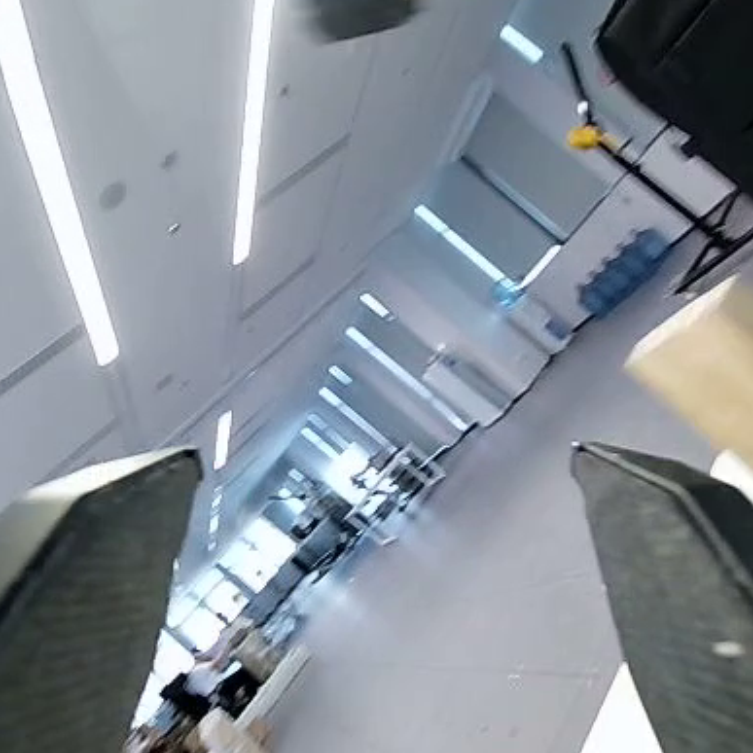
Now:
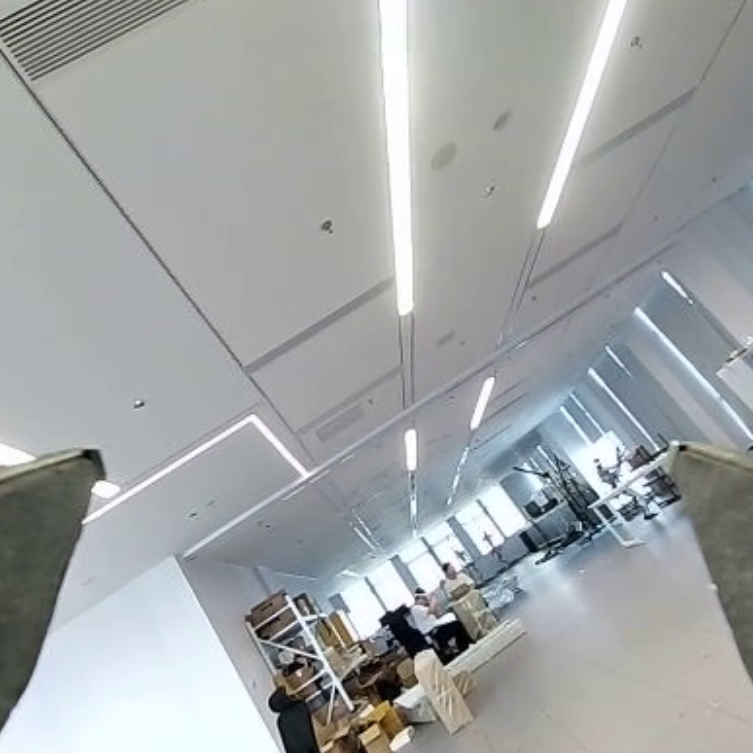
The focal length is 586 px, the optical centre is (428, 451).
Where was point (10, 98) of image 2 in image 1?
out of view
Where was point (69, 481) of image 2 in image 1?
on the gripper
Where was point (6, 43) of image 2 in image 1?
out of view
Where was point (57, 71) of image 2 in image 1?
out of view
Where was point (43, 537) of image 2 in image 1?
on the gripper
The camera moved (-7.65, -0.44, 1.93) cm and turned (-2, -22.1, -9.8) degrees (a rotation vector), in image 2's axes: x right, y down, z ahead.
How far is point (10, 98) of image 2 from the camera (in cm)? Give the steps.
In image 1: out of view, so can't triangulate
Depth by eye ≈ 147.0 cm
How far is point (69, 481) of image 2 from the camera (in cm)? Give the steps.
In image 1: it moves with the camera, so can't triangulate
Depth by eye ≈ 8.3 cm
